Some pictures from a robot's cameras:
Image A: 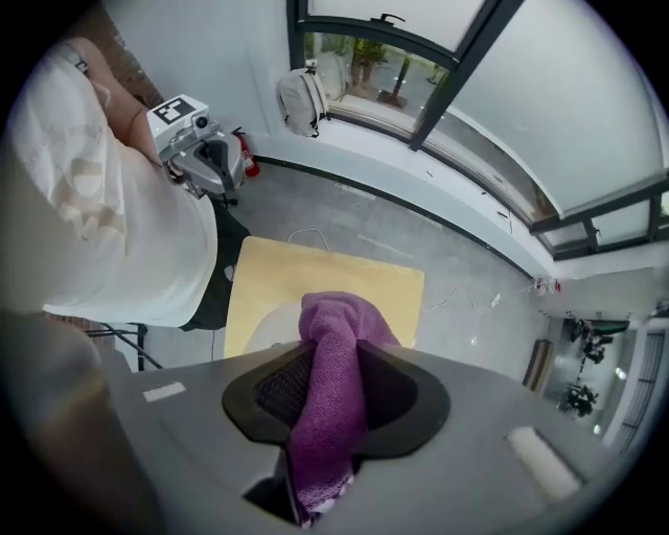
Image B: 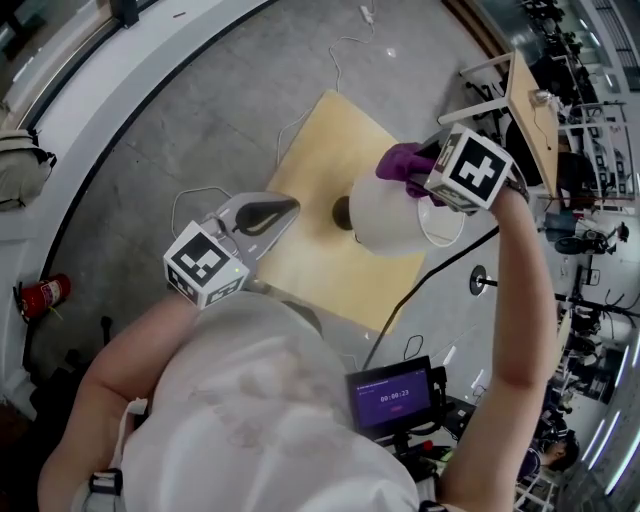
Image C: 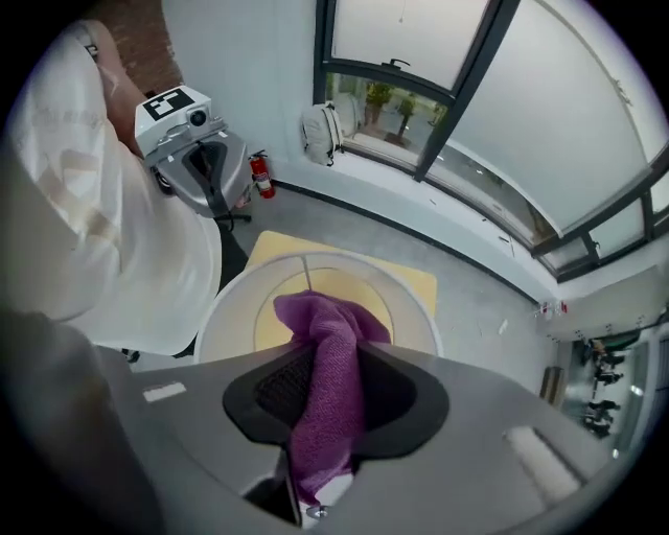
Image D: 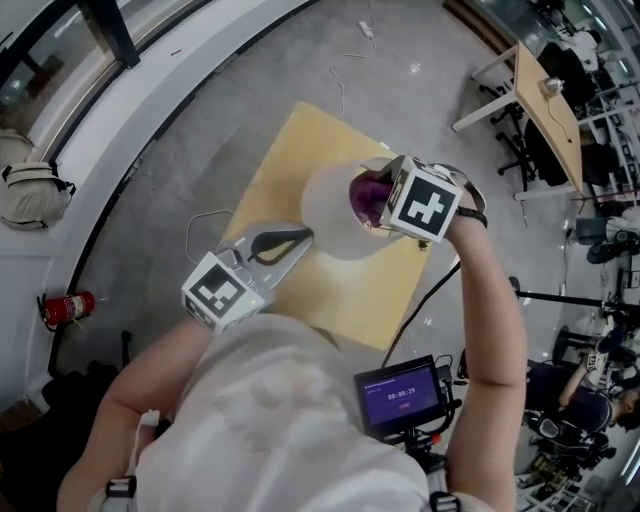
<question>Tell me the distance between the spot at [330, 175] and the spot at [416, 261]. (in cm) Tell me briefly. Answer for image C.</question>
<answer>~104 cm</answer>
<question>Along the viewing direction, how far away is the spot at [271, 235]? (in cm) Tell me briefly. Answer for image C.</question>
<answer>Maybe 49 cm.</answer>
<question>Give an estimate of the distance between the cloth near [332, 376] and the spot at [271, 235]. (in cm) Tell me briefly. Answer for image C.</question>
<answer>Somewhere around 49 cm.</answer>
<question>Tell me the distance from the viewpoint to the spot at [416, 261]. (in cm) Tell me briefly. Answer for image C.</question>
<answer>I'd estimate 133 cm.</answer>
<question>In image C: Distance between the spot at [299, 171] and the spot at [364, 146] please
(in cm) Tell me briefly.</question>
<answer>Approximately 60 cm.</answer>
